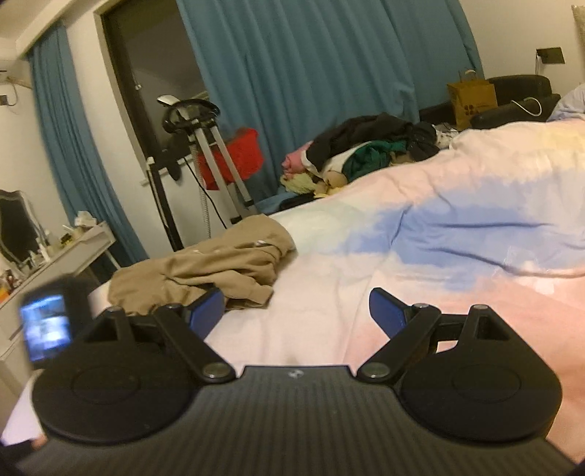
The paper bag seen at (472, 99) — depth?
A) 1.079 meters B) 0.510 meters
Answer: A
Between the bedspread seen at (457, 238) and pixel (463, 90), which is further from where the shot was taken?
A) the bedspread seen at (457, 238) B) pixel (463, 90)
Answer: B
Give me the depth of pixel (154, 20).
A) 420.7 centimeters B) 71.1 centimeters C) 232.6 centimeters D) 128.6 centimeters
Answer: D
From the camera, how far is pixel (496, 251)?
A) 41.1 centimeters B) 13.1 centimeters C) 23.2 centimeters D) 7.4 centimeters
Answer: C
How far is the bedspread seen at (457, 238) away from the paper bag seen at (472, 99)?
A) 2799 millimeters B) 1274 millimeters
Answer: B
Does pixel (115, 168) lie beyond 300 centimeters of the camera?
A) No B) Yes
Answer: A
